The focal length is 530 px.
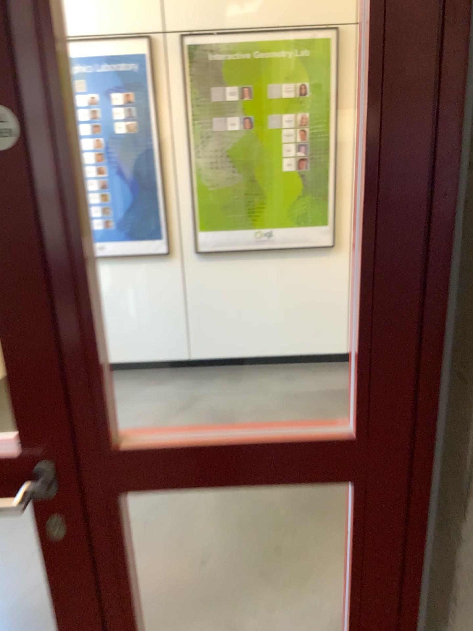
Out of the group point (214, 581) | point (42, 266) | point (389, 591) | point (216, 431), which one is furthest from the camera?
point (214, 581)

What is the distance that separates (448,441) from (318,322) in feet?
9.36

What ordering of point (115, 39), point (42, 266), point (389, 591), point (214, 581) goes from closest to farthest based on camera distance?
point (42, 266) < point (389, 591) < point (214, 581) < point (115, 39)

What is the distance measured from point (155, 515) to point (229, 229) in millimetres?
1782

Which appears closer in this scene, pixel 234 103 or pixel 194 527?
pixel 194 527

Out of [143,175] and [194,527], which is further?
[143,175]

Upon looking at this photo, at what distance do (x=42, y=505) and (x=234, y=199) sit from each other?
2.68 meters

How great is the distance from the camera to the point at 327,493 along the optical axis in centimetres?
246

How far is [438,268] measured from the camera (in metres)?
0.78

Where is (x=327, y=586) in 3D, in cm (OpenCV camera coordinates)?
(34, 101, 194)

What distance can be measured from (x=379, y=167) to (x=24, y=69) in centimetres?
49

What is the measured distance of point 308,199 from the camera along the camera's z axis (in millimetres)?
3365

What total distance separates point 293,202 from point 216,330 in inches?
39.9

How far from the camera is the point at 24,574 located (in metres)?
2.01

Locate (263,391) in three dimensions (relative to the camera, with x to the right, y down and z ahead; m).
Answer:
(0.18, 0.54, 3.43)

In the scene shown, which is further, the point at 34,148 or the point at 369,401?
the point at 369,401

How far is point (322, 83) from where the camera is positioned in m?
3.15

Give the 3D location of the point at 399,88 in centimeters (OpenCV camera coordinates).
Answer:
(22, -29, 71)

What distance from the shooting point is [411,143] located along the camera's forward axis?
730 millimetres

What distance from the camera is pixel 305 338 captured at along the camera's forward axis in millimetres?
3717

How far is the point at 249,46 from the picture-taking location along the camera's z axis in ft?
10.1

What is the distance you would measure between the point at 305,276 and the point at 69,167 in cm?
290

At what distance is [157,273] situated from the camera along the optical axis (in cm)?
355
